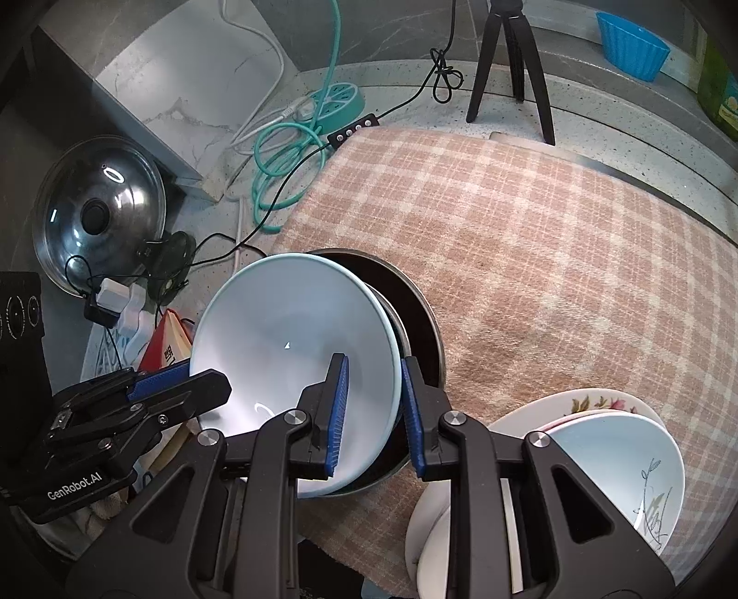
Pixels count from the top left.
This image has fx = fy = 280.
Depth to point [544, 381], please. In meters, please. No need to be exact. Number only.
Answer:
0.16
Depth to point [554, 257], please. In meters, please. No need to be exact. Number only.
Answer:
0.19
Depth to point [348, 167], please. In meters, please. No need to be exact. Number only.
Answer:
0.29
